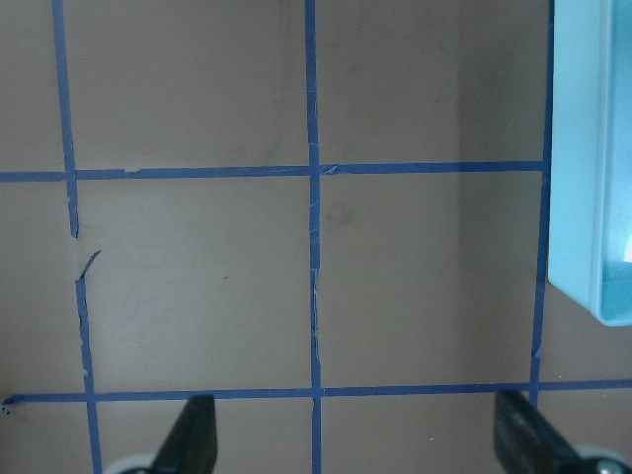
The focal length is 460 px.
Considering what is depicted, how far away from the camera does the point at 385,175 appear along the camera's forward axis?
0.467m

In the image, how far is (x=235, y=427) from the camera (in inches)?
20.01

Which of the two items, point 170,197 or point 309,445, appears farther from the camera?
point 309,445

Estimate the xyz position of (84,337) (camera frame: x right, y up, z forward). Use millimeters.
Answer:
(-250, -107, 490)

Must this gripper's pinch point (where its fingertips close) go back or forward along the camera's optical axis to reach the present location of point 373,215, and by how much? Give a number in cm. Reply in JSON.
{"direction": "forward", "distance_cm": 31.3}

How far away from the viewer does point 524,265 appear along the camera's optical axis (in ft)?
1.584

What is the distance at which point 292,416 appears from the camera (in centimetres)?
50.7

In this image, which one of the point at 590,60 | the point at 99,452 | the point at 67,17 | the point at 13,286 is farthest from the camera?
the point at 99,452

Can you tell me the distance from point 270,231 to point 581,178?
0.294 metres

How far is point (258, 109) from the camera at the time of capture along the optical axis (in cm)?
45.6

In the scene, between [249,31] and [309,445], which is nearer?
[249,31]

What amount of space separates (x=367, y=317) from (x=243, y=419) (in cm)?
17.9

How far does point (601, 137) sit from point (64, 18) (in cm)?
49.8

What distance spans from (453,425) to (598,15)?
42.1 cm

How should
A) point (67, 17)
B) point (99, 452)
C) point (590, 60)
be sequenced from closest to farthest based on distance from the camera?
point (590, 60), point (67, 17), point (99, 452)

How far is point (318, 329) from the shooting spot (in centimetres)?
49.1

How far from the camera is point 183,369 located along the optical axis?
0.497 m

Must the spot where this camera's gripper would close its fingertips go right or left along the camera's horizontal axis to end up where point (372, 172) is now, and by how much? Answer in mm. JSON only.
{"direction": "right", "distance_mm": 44}

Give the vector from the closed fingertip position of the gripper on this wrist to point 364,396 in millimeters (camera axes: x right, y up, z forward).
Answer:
(40, -117, 344)

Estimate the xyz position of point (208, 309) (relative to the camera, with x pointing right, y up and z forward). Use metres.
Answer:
(-0.116, -0.077, 0.487)

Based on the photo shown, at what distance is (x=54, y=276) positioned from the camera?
1.575ft

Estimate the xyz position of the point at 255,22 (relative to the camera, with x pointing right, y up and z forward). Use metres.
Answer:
(-0.061, 0.207, 0.443)

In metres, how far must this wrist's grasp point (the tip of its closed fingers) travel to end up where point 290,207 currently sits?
0.325

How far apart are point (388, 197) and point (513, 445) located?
1.163ft

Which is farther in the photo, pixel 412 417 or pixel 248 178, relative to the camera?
pixel 412 417

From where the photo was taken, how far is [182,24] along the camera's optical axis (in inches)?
17.42

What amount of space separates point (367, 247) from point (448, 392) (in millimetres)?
186
